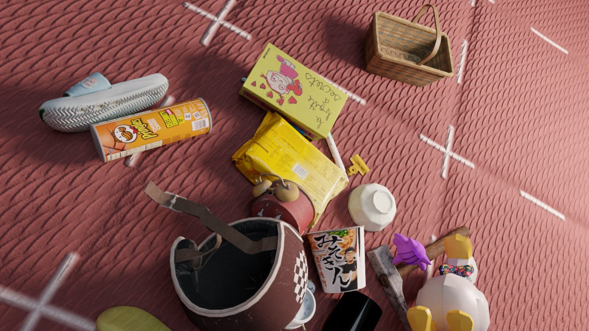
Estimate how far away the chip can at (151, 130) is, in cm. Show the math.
Opposite edges: (94, 145), (209, 111)
True span parallel to the image plane ≈ 23.6 cm
Apparent span = √((209 − 94)² + (145 − 111)²) = 120 px
Focal length ≈ 420 px
Distance from the camera = focal length × true span / apparent span = 420 × 23.6 / 120 = 82.6 cm
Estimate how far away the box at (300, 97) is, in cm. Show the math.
Opposite edges: (252, 68), (336, 120)
True span parallel to the image plane ≈ 22.6 cm
Apparent span = √((336 − 252)² + (120 − 68)²) = 99 px
Distance from the camera = focal length × true span / apparent span = 420 × 22.6 / 99 = 95.9 cm
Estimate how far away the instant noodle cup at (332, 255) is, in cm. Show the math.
Opposite edges: (337, 228), (337, 293)
True span parallel to the image plane ≈ 13.2 cm
Apparent span = 293 − 228 = 65 px
Distance from the camera = focal length × true span / apparent span = 420 × 13.2 / 65 = 85.3 cm
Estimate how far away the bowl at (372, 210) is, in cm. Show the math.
Opposite edges: (347, 207), (396, 207)
True span parallel to the image plane ≈ 11.4 cm
Apparent span = 396 − 347 = 49 px
Distance from the camera = focal length × true span / apparent span = 420 × 11.4 / 49 = 97.7 cm
